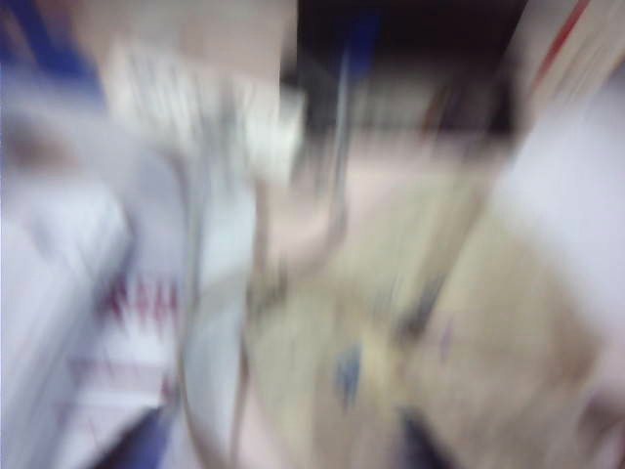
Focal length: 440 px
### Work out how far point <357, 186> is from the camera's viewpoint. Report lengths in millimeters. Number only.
483

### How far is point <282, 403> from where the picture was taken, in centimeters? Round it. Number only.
40

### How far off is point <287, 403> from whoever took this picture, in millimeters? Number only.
396

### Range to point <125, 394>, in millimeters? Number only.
375

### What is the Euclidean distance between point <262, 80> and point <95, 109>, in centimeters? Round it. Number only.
18

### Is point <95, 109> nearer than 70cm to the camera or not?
yes

